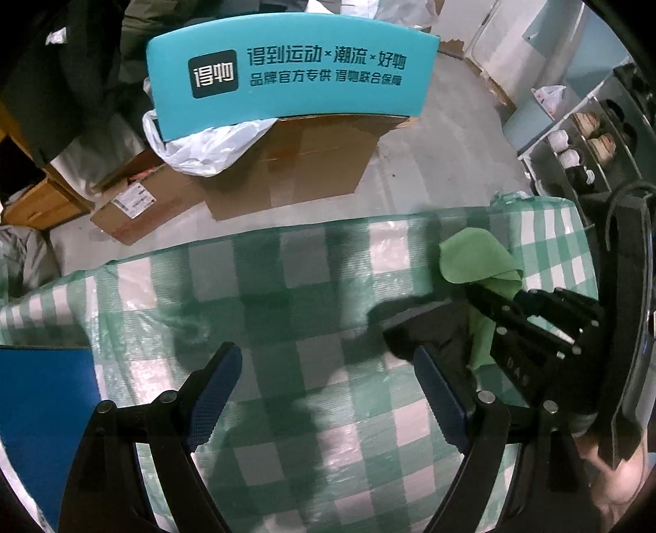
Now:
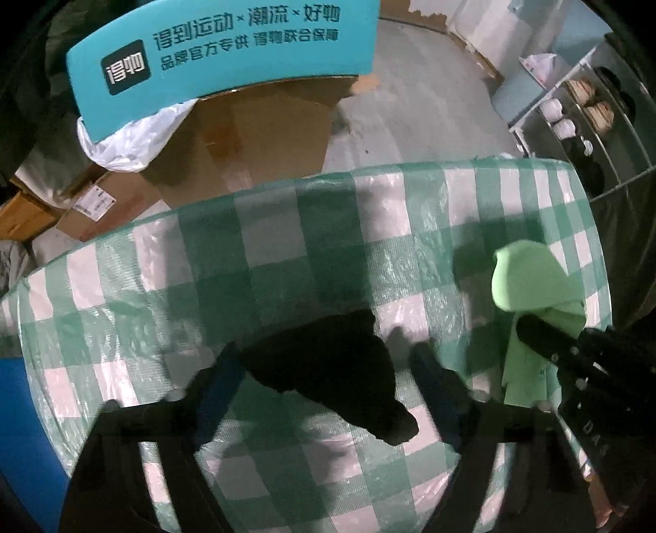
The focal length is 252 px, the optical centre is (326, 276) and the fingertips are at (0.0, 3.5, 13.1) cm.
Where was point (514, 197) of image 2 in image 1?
[529, 233]
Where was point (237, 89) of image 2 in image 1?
[313, 116]
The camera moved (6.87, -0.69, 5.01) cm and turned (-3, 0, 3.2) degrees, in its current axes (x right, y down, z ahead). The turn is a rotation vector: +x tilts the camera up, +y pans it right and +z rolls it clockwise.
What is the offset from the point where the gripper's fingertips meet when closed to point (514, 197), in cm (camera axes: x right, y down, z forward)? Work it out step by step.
In image 1: (529, 233)
Lens distortion: too large to triangulate
Estimated depth: about 15.0 cm
Right of the camera: about 14.7 cm
Down from the camera: about -6.2 cm
Offset = (right, down, depth) - fingertips = (14.7, -6.2, 15.0) - (0.0, 3.5, 13.1) = (14.7, -9.7, 1.9) cm
Is that point where the fingertips would close? no
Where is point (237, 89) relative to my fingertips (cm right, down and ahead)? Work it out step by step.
In image 1: (313, 116)
Lens distortion: too large to triangulate
Estimated depth: about 20.6 cm
Right of the camera: about -9.7 cm
Down from the camera: about -20.3 cm
Offset = (right, down, depth) - fingertips = (-9.7, -20.3, 20.6) - (0.0, 3.5, 13.1) = (-9.7, -23.8, 7.5) cm
Is that point where the fingertips would close? no
